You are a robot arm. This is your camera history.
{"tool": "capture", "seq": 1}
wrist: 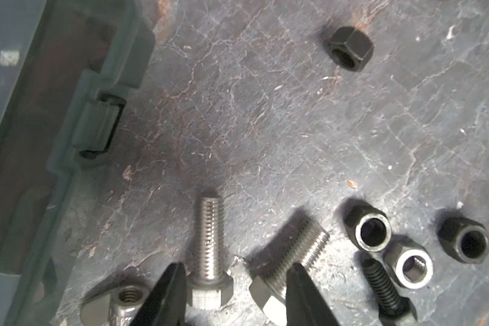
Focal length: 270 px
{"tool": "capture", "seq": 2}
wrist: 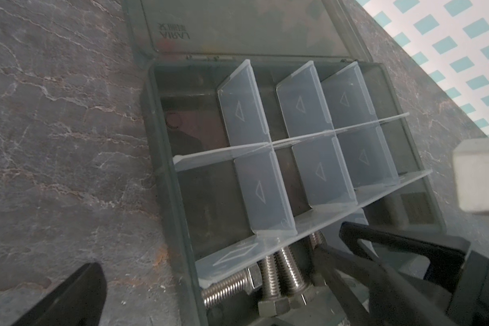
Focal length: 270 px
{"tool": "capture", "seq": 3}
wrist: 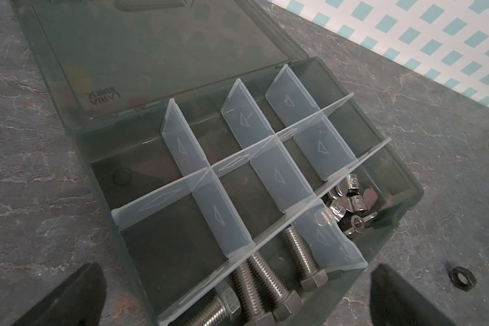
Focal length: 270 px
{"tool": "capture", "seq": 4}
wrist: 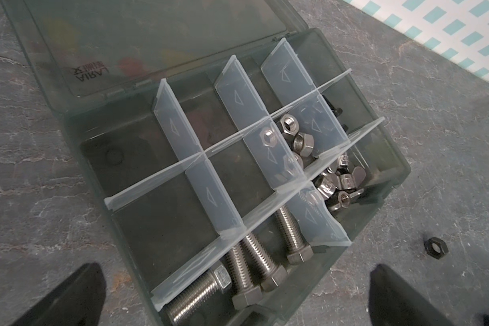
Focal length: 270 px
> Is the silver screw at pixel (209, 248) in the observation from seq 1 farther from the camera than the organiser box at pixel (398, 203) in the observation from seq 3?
no
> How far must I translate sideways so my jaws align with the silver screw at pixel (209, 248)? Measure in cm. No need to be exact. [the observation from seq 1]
left: 1
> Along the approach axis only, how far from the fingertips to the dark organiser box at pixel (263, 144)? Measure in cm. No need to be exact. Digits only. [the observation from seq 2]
11
